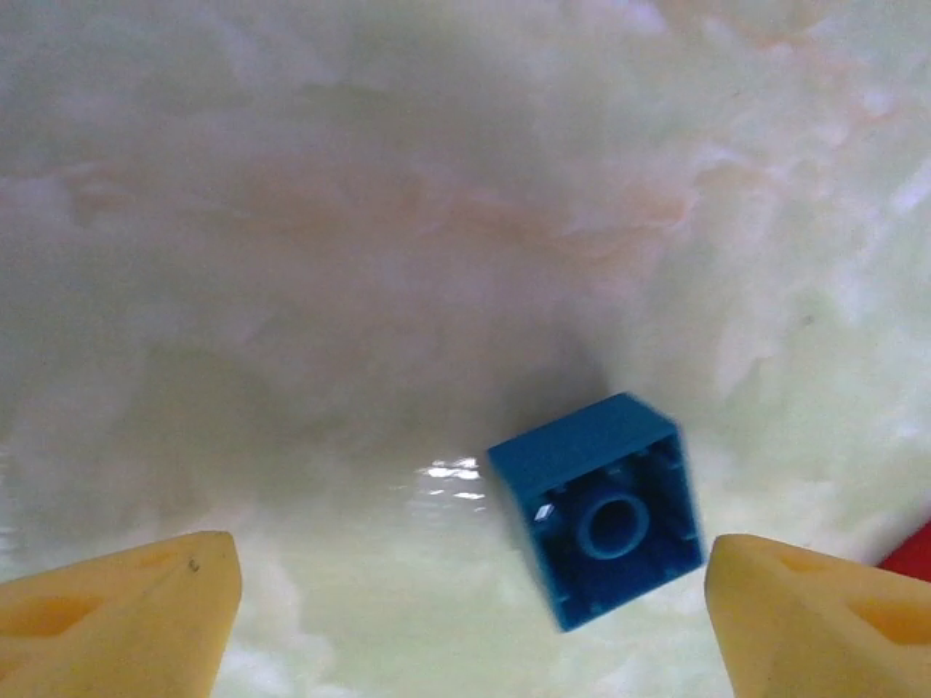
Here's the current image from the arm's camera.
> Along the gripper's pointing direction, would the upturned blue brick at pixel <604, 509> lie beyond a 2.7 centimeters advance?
Nope.
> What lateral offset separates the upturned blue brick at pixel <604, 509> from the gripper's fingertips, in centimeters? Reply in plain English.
Close to 2.5 centimeters right.
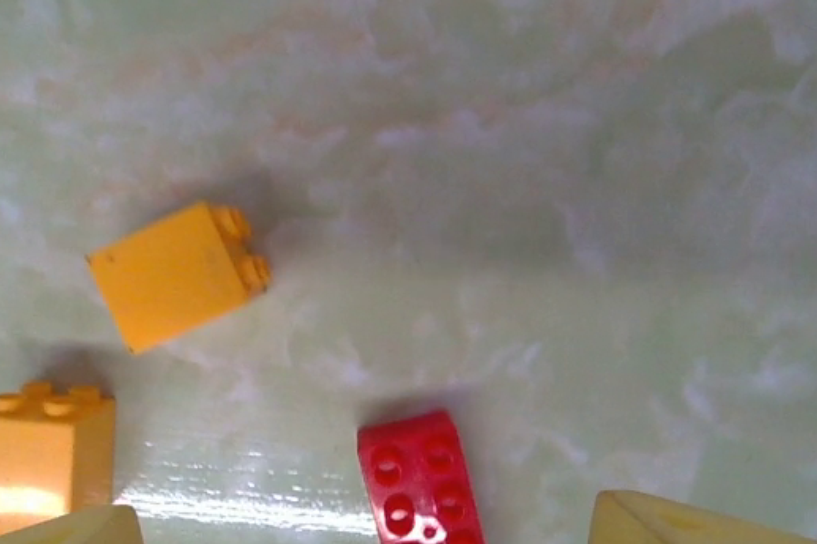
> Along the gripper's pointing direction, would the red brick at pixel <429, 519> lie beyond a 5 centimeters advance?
Yep.
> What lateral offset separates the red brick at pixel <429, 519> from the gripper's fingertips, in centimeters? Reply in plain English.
Close to 2.2 centimeters right.
